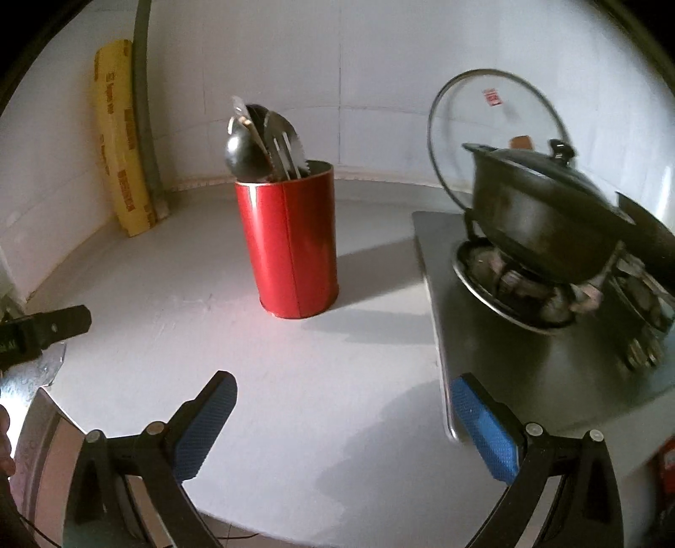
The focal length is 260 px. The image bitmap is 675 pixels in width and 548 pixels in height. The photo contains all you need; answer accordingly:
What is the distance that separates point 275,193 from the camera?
0.179m

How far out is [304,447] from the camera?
16.0cm

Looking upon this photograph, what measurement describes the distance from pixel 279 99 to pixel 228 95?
13.4cm

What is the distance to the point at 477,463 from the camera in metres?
0.142

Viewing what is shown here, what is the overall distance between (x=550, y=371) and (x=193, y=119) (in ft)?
2.658

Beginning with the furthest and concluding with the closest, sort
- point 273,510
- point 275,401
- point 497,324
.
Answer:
point 497,324 > point 275,401 > point 273,510

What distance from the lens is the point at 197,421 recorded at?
2.70 inches

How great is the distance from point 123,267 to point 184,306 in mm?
220

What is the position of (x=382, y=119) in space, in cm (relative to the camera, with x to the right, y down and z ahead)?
(7.9, -33.0, 40.9)

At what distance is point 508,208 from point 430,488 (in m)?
0.238

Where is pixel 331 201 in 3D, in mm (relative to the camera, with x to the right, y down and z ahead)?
(-8, -79, 212)

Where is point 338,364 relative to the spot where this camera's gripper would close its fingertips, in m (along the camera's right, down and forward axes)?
(-0.004, 0.024, 0.088)

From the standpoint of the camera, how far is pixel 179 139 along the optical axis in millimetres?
492

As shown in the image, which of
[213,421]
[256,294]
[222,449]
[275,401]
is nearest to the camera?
[213,421]

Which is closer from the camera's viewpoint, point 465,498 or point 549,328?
point 465,498

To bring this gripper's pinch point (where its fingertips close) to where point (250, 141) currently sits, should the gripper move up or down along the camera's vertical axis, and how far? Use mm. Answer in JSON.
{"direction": "up", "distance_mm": 126}

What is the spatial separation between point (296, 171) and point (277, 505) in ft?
0.773

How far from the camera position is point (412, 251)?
36.2cm

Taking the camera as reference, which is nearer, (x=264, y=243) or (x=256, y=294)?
(x=264, y=243)

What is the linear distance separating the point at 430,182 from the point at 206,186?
0.496 metres

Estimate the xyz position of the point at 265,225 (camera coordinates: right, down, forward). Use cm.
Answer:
(-6.1, -5.5, 19.8)

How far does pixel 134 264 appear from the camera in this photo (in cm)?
34.5

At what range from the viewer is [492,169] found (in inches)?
7.57

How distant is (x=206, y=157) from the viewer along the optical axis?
0.521m

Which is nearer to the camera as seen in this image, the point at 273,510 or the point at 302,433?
the point at 273,510

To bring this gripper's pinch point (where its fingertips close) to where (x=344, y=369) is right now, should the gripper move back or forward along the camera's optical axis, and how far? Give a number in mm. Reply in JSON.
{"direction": "forward", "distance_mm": 85}

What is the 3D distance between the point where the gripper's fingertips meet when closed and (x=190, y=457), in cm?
8.6
